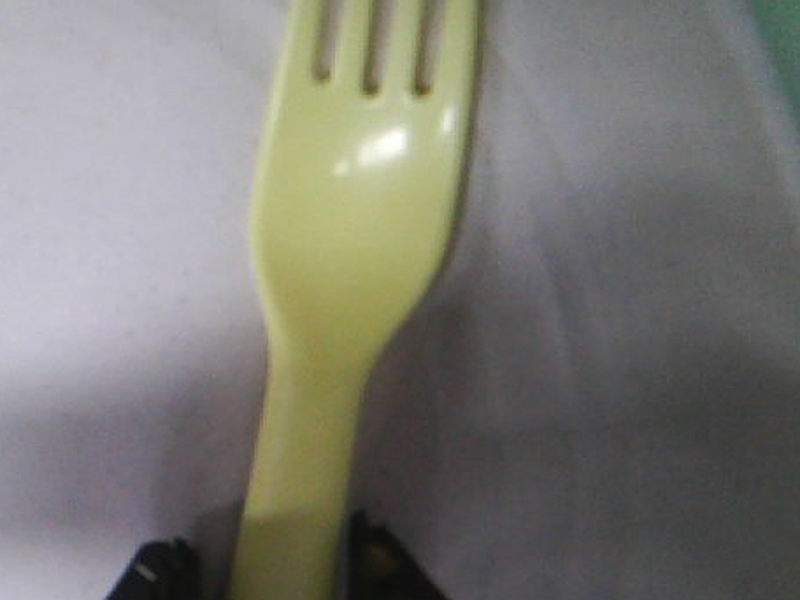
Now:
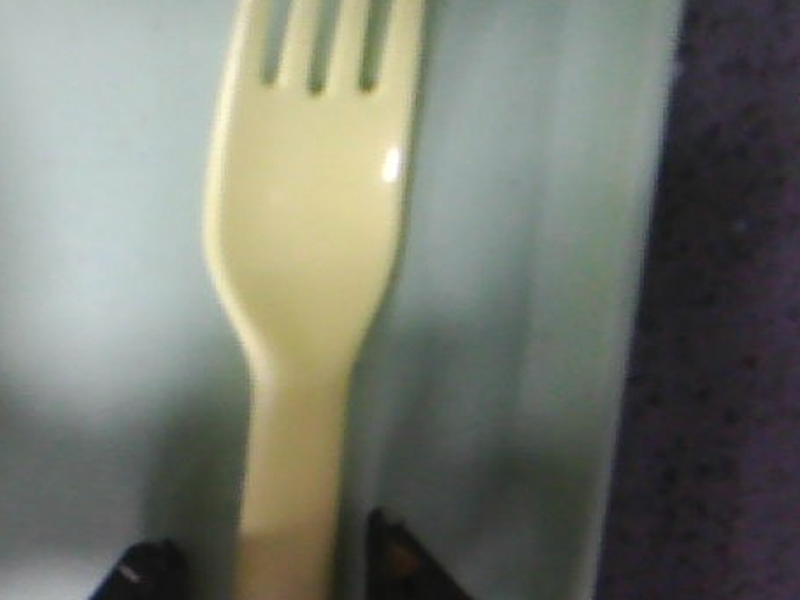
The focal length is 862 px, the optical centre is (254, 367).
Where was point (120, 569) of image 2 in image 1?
on the gripper
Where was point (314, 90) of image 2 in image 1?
moved
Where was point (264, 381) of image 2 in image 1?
moved
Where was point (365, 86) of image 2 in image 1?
moved
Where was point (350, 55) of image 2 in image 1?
moved
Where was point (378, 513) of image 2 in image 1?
moved
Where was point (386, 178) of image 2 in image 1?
moved
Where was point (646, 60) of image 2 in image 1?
out of view
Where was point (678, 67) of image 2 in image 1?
out of view
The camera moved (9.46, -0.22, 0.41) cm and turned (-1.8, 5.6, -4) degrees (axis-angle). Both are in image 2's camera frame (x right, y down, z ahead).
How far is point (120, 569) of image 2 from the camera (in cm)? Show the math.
In image 1: it moves with the camera, so can't triangulate
Depth ≈ 10.3 cm
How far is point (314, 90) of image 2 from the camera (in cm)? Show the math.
In image 1: it moved, so can't triangulate
Depth ≈ 10.1 cm
